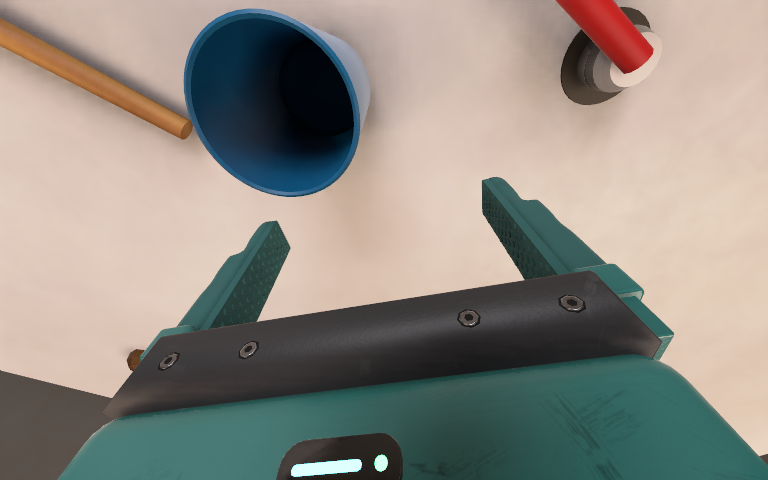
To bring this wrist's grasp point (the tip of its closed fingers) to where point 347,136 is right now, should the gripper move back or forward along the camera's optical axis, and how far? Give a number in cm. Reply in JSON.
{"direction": "forward", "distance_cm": 3.5}

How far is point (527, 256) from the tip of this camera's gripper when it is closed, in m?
0.078

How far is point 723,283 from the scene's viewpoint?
30.4cm

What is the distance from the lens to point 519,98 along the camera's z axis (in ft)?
0.668

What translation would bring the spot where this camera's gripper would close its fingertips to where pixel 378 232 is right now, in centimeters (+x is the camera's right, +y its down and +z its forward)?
(-0.3, 0.6, 11.8)

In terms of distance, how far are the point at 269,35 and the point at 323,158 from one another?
0.062 m

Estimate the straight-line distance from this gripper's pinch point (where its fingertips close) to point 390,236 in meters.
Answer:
0.121

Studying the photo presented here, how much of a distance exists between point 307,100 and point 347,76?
4.39 inches

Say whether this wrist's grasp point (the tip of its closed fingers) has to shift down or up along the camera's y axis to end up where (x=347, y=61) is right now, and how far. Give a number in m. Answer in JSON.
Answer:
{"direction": "up", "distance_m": 0.062}

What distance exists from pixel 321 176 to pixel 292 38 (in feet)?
0.296

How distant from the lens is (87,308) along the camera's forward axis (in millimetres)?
333

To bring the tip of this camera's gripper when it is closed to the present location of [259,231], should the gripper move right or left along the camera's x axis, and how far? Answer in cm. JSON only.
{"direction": "left", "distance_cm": 6.2}

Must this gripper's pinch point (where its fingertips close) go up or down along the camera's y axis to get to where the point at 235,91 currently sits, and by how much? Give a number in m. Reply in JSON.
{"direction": "up", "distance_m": 0.061}

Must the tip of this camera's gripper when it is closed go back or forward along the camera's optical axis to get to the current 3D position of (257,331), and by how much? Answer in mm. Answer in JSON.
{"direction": "back", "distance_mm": 84}

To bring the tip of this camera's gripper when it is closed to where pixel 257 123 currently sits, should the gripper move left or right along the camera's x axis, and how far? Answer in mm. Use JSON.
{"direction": "left", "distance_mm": 69}

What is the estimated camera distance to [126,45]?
0.187m

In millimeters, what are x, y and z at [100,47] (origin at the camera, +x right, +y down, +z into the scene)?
(-193, -131, 188)

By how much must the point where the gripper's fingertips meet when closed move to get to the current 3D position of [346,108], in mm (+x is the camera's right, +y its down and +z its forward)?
(-25, -82, 48)

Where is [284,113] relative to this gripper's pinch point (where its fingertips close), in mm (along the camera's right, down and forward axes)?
(-68, -76, 43)

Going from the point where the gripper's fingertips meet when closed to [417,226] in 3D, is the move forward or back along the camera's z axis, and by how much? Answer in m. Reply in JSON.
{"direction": "forward", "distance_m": 0.114}
